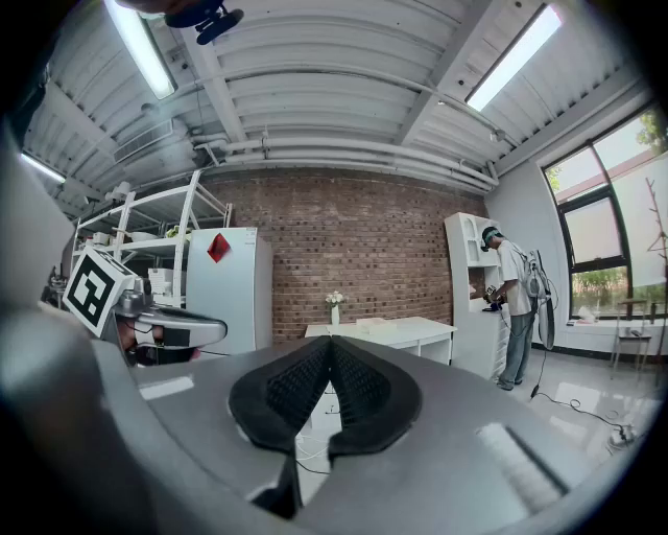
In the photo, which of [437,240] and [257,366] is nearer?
[257,366]

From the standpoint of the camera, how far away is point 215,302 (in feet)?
2.825

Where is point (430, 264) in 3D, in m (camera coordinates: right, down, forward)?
(1.180, 0.034, 1.735)

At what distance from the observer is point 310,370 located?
8.1cm

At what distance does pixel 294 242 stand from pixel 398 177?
1.589m

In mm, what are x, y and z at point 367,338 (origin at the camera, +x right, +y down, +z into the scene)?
(256, 561, 1083)

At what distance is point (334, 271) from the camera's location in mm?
1592

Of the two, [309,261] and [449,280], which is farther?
[449,280]

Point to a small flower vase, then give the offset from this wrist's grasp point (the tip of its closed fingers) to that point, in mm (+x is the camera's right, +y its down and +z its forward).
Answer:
[335, 308], offset (29, 398, 1376)

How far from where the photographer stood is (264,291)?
117.5 centimetres

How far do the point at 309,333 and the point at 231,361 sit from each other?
1.281 metres

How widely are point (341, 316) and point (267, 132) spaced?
225.6 cm

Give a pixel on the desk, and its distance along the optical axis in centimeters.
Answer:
(392, 332), 116.6 centimeters

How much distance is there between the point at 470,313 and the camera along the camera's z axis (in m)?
1.369

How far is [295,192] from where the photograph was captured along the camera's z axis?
1.663 metres

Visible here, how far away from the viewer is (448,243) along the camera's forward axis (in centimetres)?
173.6

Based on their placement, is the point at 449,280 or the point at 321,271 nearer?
the point at 321,271

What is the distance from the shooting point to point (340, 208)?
5.561 feet

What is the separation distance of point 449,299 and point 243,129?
10.583 feet
